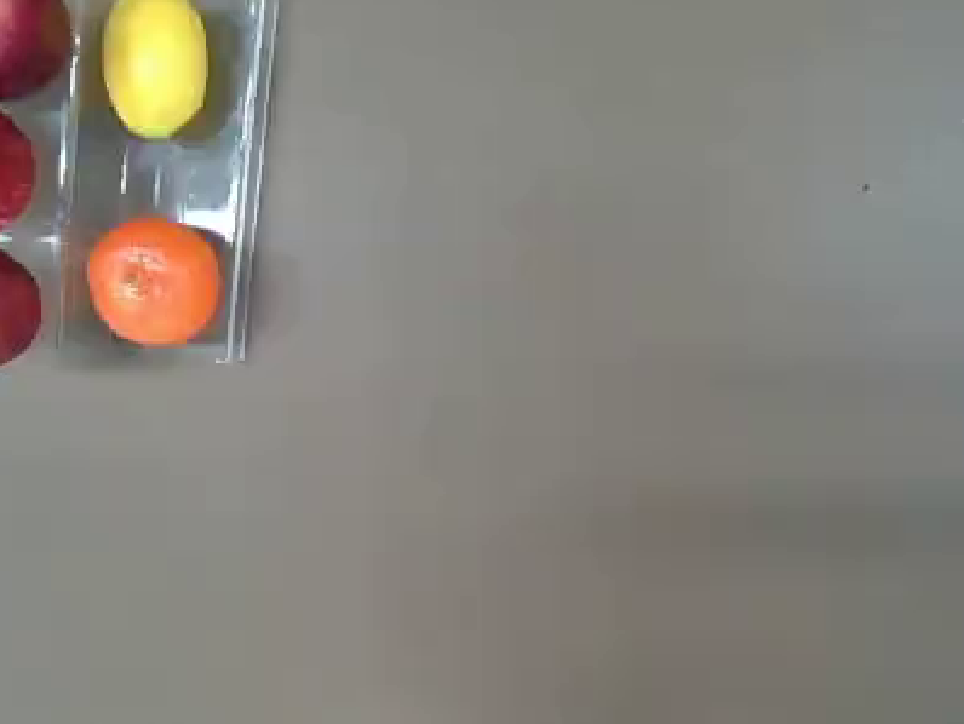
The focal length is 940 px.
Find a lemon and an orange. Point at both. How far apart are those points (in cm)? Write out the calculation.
Lemon: pixel (156, 42), depth ≈ 50.6 cm
Orange: pixel (156, 284), depth ≈ 53.2 cm
Offset across the image ≈ 12.7 cm
Depth offset = 53.2 − 50.6 = 2.6 cm
Straight-line distance = √(offset across the image² + depth offset²) = √(12.7² + 2.6²) = 13.0 cm
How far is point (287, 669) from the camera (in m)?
0.66
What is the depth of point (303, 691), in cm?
66.6
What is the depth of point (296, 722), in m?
0.67
